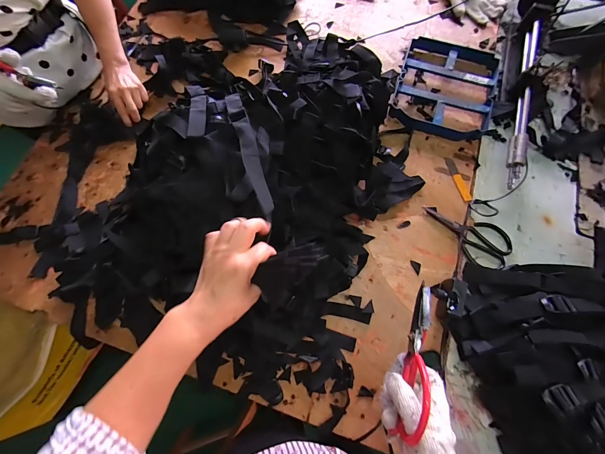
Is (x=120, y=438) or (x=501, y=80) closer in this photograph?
(x=120, y=438)

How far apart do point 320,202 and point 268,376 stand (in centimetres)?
32.4

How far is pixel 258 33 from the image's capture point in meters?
0.766

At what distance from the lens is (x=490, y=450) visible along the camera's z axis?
0.482 metres

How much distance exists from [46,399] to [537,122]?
1.715 metres

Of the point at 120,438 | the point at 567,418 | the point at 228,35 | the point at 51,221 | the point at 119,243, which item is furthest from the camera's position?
the point at 228,35

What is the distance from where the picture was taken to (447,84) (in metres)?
0.691

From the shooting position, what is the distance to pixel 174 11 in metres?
0.810

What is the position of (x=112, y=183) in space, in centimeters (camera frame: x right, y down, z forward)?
(-43.0, -9.9, 65.4)

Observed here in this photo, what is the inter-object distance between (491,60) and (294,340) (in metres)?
0.775

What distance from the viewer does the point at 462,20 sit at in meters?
0.759

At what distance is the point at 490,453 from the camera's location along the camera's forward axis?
1.573ft

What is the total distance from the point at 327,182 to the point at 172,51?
22.73 inches

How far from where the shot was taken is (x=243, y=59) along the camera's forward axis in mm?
752

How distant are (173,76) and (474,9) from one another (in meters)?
0.802

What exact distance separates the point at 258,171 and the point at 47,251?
0.519m

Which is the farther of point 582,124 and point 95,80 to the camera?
point 95,80

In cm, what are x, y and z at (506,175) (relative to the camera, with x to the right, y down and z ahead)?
(42.7, -10.8, 60.5)

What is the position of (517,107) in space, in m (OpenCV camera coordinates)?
(0.473, -0.263, 0.633)

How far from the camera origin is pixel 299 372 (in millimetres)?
533

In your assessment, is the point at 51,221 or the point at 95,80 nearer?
the point at 51,221

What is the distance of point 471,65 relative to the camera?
71.5 cm

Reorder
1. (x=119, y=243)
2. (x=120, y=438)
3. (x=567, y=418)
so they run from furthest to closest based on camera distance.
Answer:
(x=119, y=243), (x=567, y=418), (x=120, y=438)
